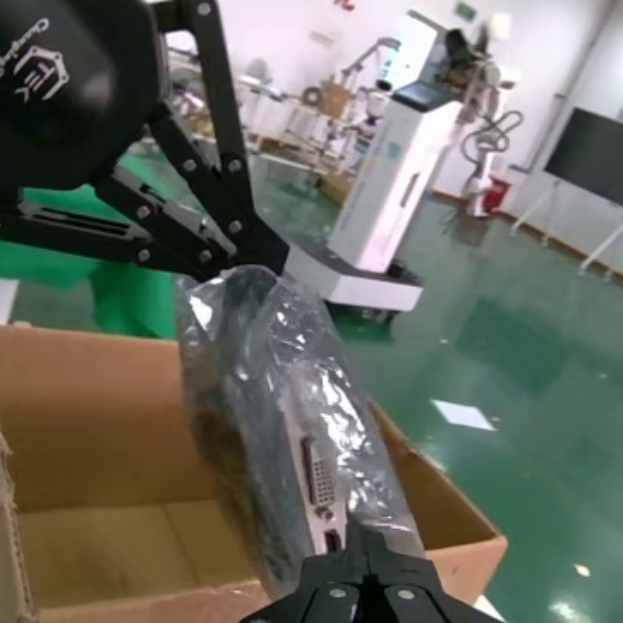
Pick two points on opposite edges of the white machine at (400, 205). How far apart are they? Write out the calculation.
True size ≈ 131.6 cm
Endpoints: (335, 302), (495, 64)
Size in pixels = √((495 - 335)² + (302 - 64)²) = 287 px
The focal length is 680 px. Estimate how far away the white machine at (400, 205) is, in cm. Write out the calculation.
Distance = focal length × true size / size in pixels = 680 × 131.6 / 287 = 311.8 cm
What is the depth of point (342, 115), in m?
5.91
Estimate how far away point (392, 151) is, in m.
3.14
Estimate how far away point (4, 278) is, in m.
1.43
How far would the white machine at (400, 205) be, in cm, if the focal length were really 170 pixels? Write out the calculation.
Distance = focal length × true size / size in pixels = 170 × 131.6 / 287 = 78.0 cm
